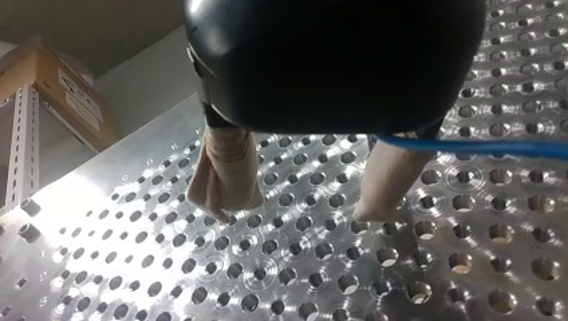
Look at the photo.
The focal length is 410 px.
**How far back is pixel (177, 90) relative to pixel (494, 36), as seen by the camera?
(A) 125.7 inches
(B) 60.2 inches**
(B)

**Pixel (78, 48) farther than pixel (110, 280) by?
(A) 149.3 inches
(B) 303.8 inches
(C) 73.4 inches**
(C)

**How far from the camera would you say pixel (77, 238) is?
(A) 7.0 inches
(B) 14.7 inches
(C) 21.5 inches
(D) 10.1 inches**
(D)

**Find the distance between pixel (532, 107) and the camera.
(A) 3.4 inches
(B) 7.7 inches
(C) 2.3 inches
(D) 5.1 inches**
(B)

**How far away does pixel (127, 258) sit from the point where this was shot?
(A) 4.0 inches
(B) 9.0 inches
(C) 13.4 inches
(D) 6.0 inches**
(B)

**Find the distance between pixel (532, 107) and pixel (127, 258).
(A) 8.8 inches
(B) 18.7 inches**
(A)

